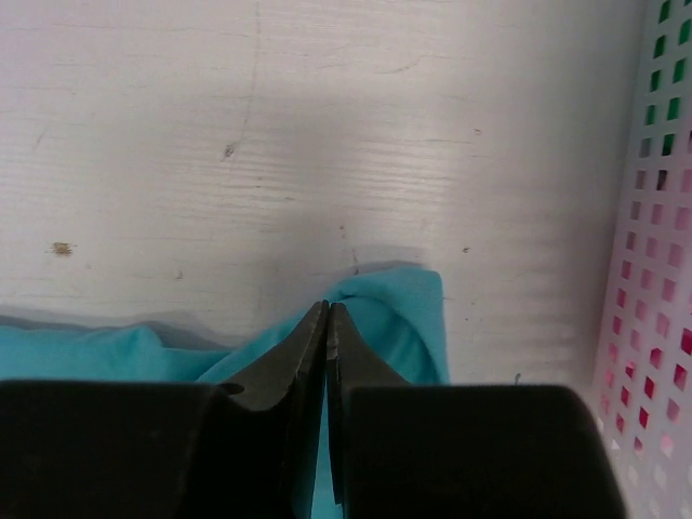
The spot at (521, 363) has a depth from the camera of 0.179 m.
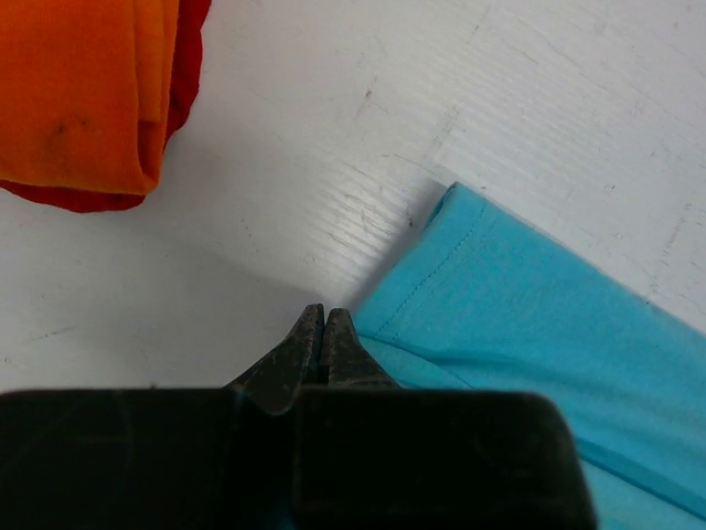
The spot at (696, 275) has a depth from the camera of 0.180 m.
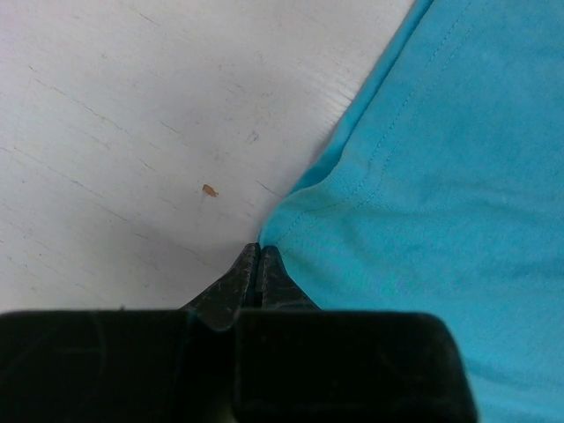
The spot at (453, 52) has a depth from the camera of 0.128 m.
